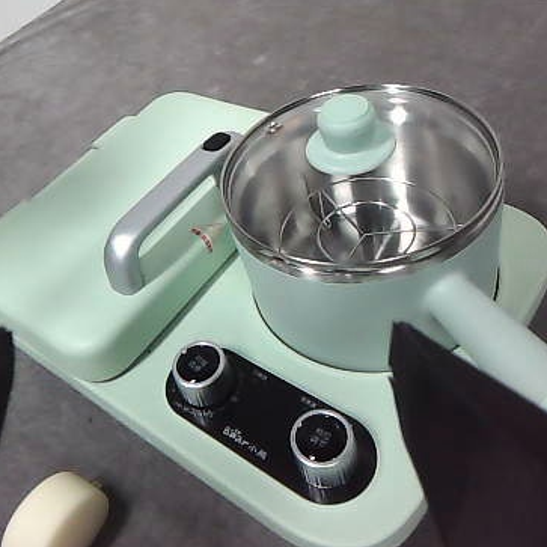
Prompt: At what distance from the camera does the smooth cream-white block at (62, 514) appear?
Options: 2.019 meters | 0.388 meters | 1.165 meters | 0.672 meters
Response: 0.388 meters

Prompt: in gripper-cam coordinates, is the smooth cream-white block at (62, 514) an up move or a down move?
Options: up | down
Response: down

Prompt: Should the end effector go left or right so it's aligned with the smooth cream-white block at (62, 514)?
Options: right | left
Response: left

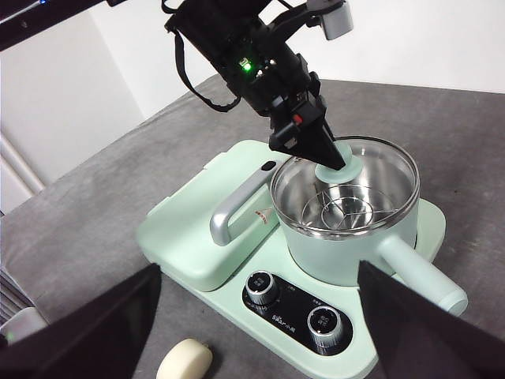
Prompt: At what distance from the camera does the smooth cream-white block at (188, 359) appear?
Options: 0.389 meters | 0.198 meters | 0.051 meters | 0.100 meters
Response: 0.389 meters

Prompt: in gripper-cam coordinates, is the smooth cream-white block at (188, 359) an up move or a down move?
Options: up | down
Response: down

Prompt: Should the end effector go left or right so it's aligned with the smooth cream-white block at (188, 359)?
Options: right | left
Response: left

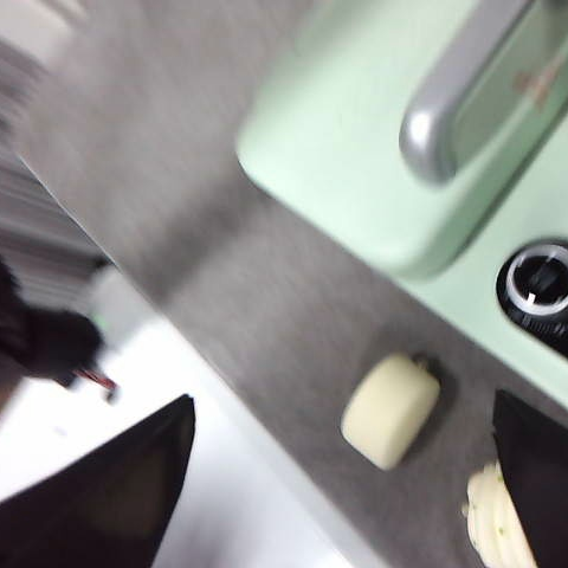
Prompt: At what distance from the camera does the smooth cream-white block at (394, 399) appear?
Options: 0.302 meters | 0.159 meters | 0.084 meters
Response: 0.302 meters

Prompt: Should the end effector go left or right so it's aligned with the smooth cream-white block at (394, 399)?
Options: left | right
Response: right

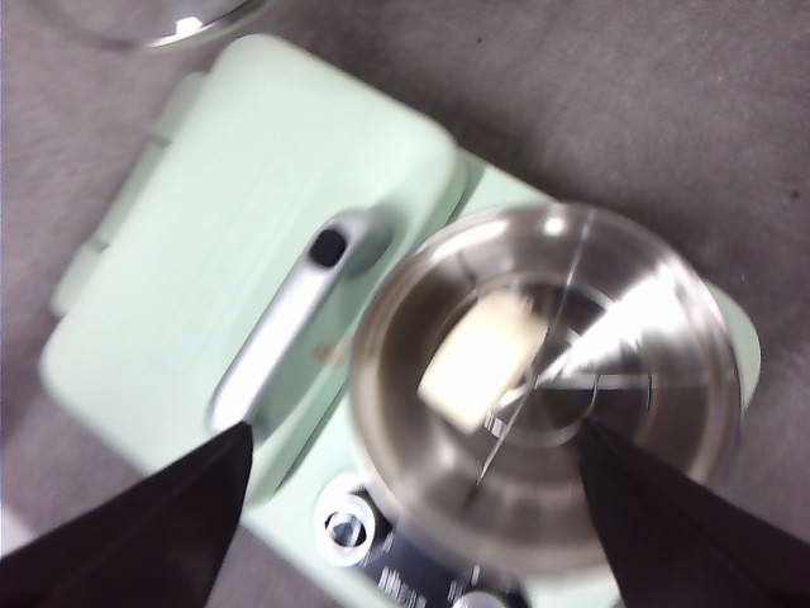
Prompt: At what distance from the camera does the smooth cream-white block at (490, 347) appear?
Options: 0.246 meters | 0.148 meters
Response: 0.246 meters

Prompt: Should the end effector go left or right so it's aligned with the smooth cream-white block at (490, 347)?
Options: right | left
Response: right

